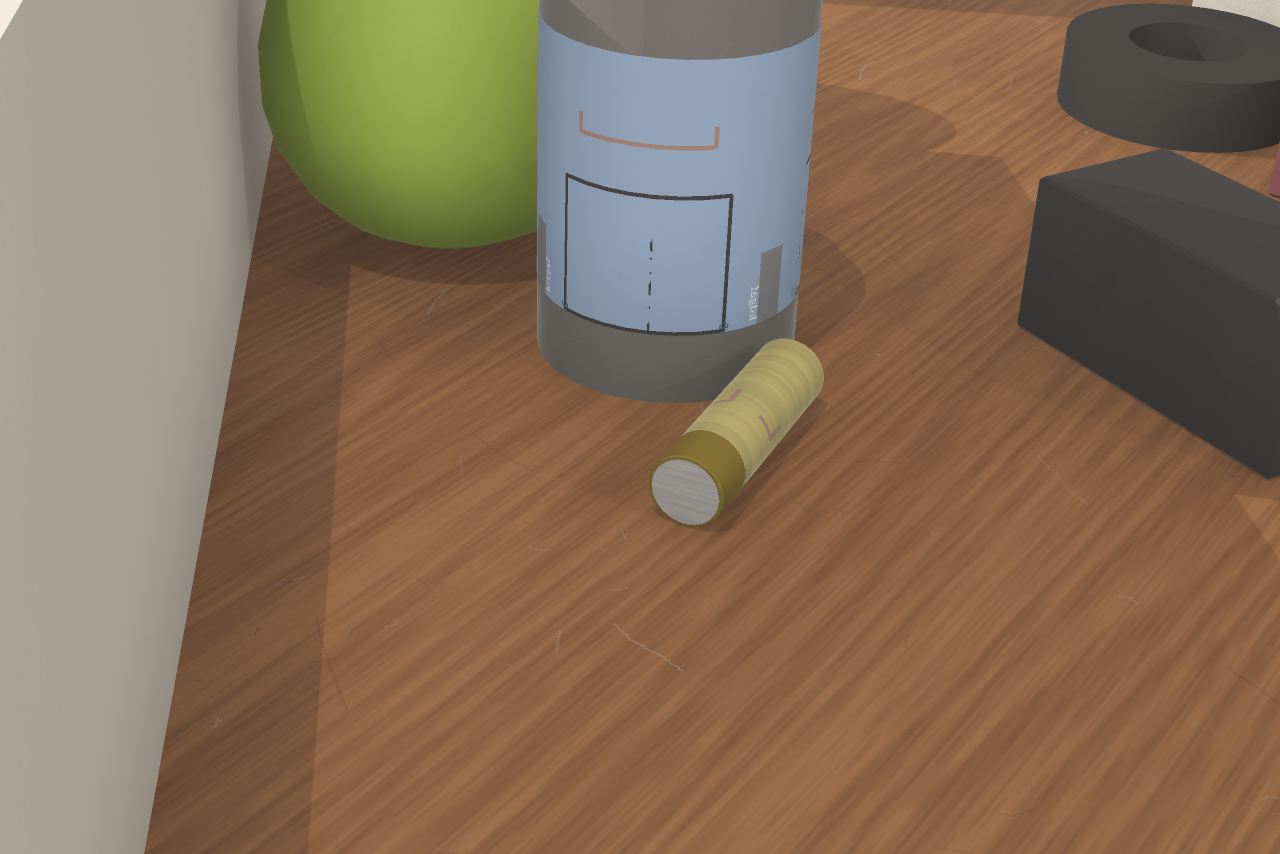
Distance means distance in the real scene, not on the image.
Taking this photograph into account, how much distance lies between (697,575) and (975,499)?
5.8cm

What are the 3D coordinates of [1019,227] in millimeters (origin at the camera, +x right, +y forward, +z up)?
(91, 442, 48)

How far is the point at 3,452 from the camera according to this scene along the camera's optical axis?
179mm

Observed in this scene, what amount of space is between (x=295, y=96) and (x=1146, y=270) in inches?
6.94

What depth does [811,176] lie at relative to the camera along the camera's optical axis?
0.465 meters

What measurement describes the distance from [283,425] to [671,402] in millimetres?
75

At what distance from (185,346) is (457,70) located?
0.316 feet

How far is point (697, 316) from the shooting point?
35.5cm

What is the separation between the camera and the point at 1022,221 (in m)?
0.446

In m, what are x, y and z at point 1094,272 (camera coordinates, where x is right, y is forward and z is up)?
(0.091, 0.373, 0.031)

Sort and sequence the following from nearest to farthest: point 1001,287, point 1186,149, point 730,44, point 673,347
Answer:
point 730,44 < point 673,347 < point 1001,287 < point 1186,149

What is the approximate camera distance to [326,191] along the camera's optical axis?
15.64 inches

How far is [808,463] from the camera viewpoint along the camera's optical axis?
0.347 meters

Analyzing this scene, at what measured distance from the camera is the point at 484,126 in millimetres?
378

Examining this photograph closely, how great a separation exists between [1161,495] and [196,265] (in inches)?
7.05

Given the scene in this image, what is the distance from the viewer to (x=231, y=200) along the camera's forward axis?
0.378 m

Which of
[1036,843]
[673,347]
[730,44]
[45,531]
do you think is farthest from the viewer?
[673,347]

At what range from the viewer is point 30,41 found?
0.195 metres

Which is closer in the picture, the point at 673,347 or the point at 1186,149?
the point at 673,347

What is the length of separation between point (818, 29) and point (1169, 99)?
0.566 feet

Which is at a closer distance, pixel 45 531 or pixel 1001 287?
pixel 45 531

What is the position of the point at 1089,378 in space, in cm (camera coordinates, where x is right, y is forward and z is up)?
(9.2, 37.9, 1.0)

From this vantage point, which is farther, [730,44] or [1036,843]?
[730,44]
